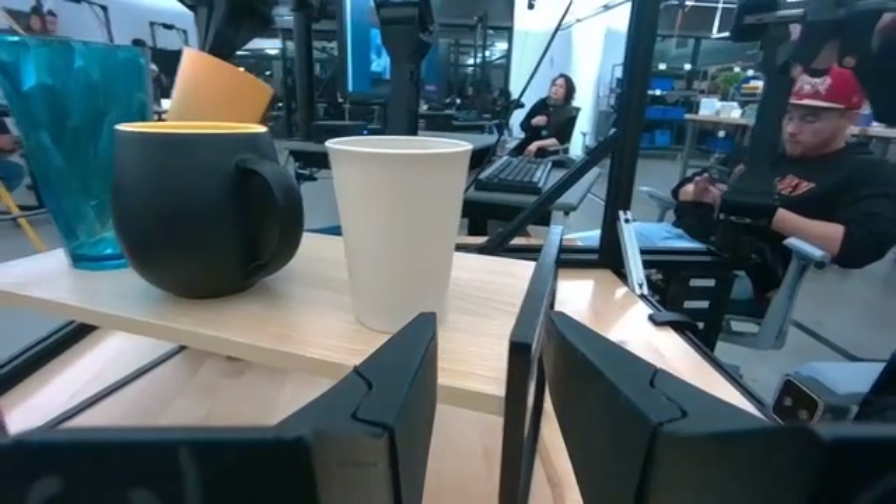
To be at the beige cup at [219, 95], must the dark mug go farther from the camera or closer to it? farther
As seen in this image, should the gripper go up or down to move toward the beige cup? up
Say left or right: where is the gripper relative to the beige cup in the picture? right
